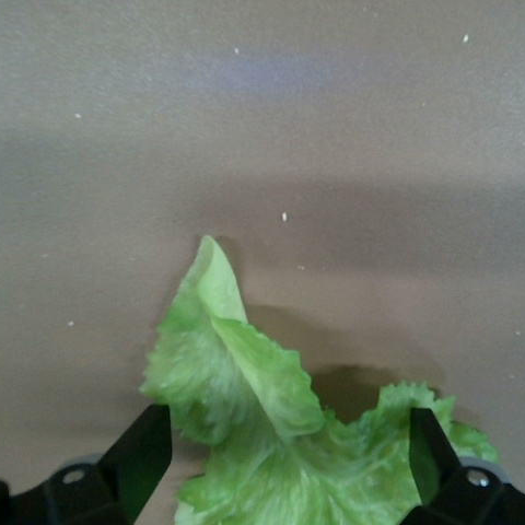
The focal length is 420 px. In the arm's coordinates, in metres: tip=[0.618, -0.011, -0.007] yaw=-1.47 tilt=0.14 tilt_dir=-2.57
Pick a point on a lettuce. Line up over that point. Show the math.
Lettuce: at (264, 427)
Spot straight below the gripper: (294, 418)
Error right in the picture ≈ -0.010 m
Error up in the picture ≈ 0.006 m (measured in the arm's xy plane; from this camera angle, the point appears below the landing spot)
Picture right, in the arm's axes = (cos(yaw), sin(yaw)) = (cos(-1.47), sin(-1.47)) = (0.101, -0.995)
Picture up, in the arm's axes = (-sin(yaw), cos(yaw)) = (0.995, 0.101)
Move = error right × picture right + error up × picture up = -0.010 × (0.101, -0.995) + 0.006 × (0.995, 0.101) = (0.005, 0.011) m
Goal = tip + move = (0.618, -0.011) + (0.005, 0.011) = (0.623, 0.000) m
Distance to move = √(0.005² + 0.011²) = 0.012 m
Lined up to begin with (within 0.02 m)? 0.012 < 0.02, so yes
